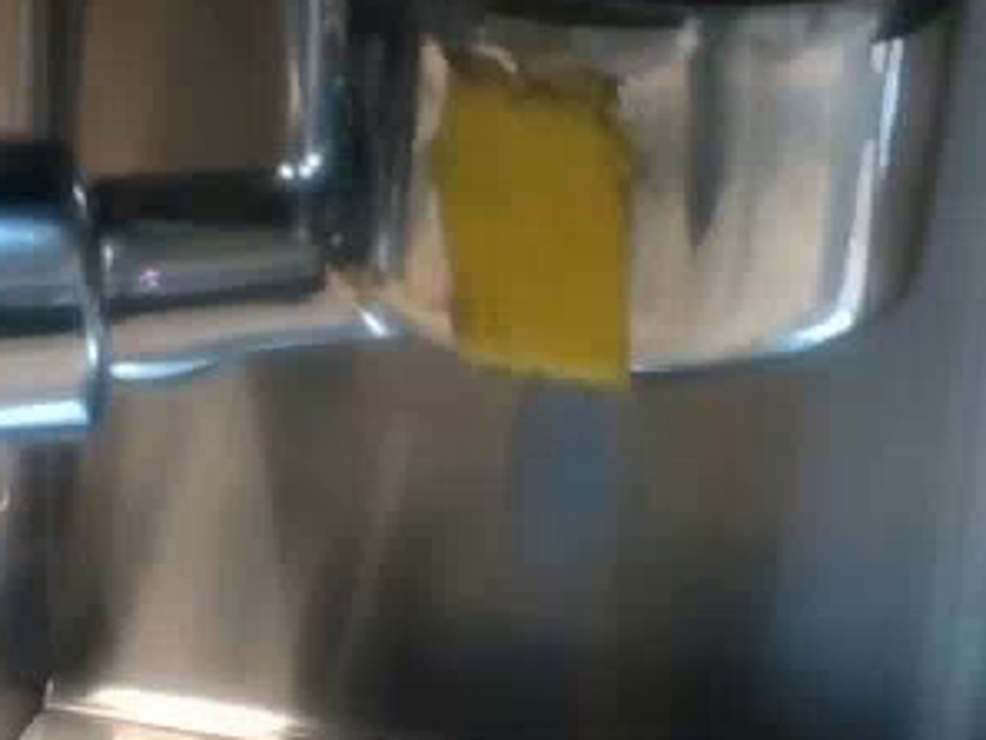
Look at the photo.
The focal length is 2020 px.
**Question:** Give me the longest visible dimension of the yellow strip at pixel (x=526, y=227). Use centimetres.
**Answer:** 2.5 centimetres

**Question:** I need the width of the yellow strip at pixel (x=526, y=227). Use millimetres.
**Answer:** 16 millimetres

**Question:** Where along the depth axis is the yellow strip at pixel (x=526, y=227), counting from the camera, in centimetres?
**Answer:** 16.4 centimetres

